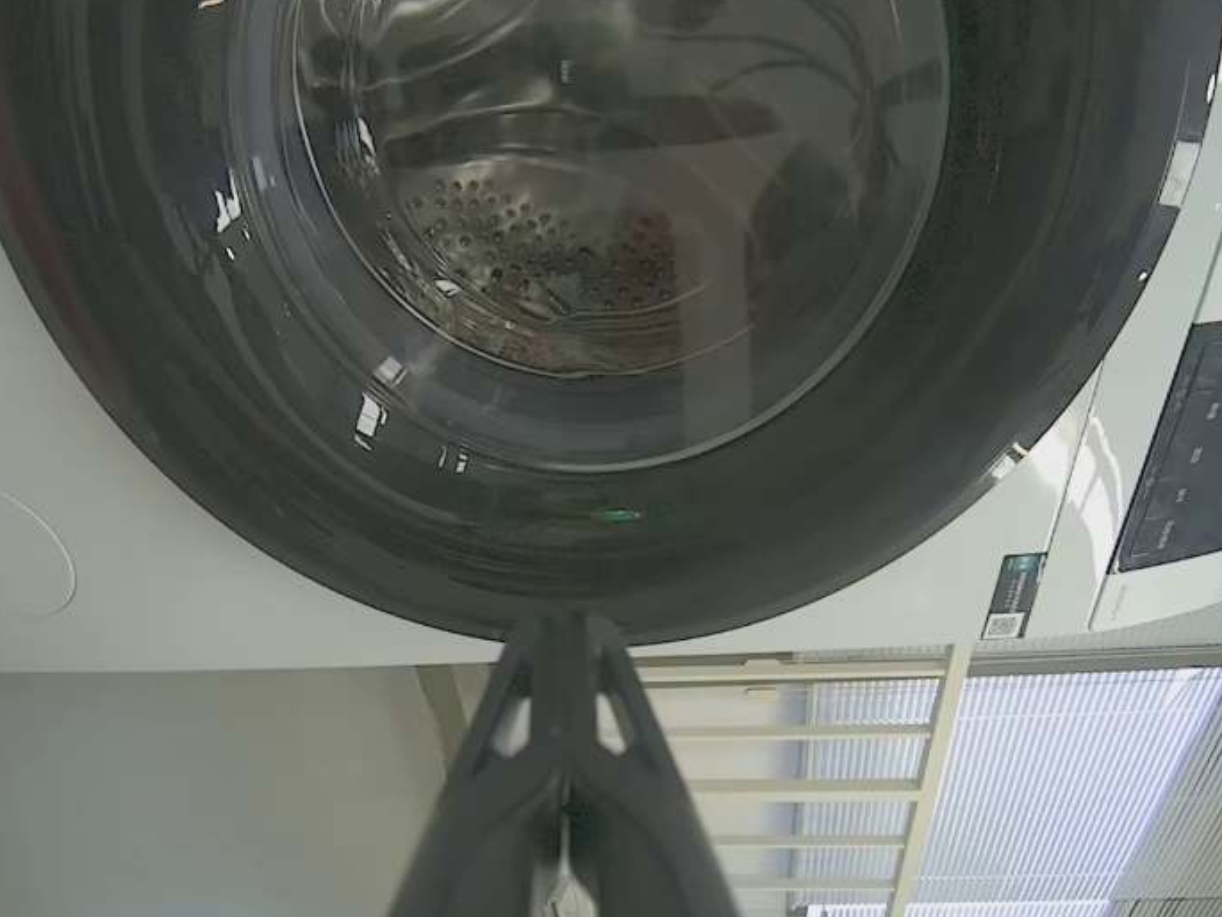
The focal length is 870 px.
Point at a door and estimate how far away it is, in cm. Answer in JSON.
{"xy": [580, 484], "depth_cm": 41.7}
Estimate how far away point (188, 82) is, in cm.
33.4
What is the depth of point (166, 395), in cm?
37.6
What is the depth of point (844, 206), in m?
0.355
